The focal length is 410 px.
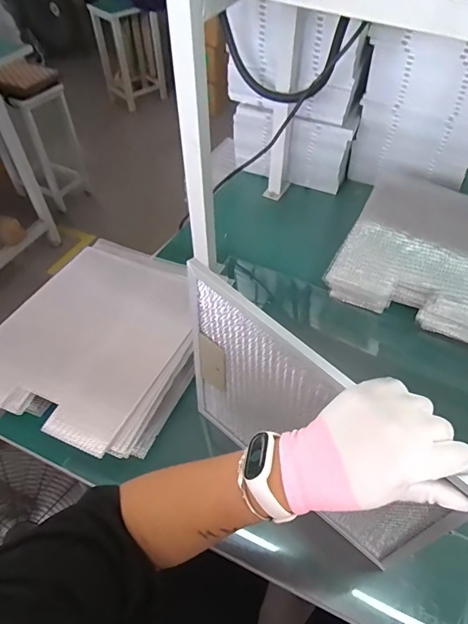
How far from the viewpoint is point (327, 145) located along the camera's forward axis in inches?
36.34

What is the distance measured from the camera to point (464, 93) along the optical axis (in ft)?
2.726

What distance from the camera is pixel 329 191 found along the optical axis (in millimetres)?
994

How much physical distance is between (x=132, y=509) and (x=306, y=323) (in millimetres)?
900

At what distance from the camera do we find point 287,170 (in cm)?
100.3

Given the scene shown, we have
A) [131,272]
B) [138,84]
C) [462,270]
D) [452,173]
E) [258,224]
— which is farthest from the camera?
[138,84]

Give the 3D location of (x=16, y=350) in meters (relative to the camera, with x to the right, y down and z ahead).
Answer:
(-0.343, 0.067, 0.679)

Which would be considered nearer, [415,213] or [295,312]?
[415,213]

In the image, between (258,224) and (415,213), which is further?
(258,224)

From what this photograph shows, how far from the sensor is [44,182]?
6.389 ft

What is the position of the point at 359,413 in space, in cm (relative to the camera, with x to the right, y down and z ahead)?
(9.0, 7.3, 28.3)

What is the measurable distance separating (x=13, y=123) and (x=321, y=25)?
1303 millimetres

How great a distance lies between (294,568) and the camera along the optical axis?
615mm

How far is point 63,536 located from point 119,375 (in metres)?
0.487

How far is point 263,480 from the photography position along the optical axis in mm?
296

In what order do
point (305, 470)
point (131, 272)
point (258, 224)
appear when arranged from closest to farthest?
point (305, 470)
point (131, 272)
point (258, 224)

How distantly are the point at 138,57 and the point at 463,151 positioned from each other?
221.3 centimetres

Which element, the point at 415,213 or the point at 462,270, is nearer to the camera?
the point at 462,270

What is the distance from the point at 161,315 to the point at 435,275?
1.622 feet

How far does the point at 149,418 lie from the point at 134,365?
24.7 cm

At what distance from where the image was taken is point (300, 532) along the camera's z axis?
621 millimetres

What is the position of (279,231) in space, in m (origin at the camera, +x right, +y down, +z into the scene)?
(0.117, -0.195, 1.099)

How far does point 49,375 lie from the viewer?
0.721 metres
